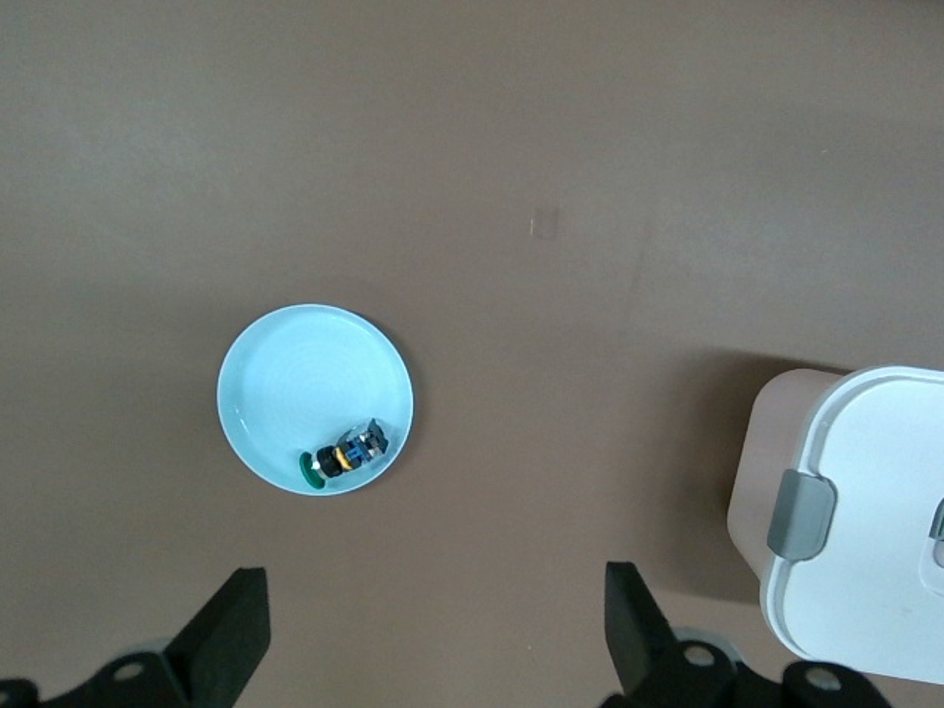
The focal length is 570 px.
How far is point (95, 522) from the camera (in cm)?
57.8
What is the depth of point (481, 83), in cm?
51.4
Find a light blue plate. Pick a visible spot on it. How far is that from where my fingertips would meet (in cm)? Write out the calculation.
Where the fingertips would meet: at (440, 576), depth ≈ 16.4 cm
Light blue plate: at (310, 372), depth ≈ 55.3 cm
Forward = object depth − fingertip depth = 55.3 − 16.4 = 38.9 cm
Right of the fingertips ≈ -15.0 cm
Down from the fingertips ≈ -5.1 cm
Total distance = √(forward² + right² + down²) = √(38.9² + (-15.0)² + (-5.1)²) = 42.0 cm
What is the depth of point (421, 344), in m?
0.550
